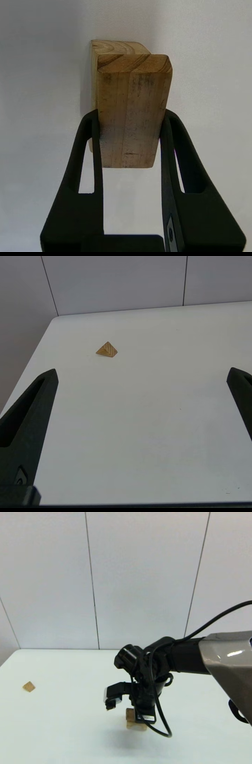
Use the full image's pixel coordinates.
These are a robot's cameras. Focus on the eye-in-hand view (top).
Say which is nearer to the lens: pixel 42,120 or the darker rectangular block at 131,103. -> darker rectangular block at 131,103
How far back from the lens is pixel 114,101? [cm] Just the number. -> 10.5
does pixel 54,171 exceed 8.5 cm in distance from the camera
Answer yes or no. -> yes
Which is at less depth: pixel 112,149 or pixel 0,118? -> pixel 112,149
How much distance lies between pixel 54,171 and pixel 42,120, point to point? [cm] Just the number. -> 4.7
